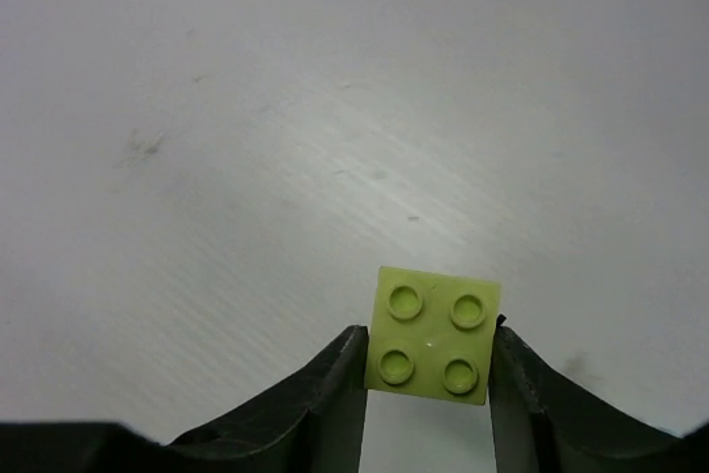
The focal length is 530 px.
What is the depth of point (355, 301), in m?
0.20
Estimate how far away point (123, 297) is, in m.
0.20
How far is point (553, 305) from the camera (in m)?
0.20
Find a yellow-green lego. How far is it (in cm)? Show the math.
Location: (433, 320)
Endpoints: (423, 397), (441, 275)
Apparent size = √((441 - 423)² + (397 - 275)²) = 123 px
Physical size ≈ 3.1 cm
Depth = focal length · physical size / apparent size = 530 · 3.1 / 123 = 13.4 cm
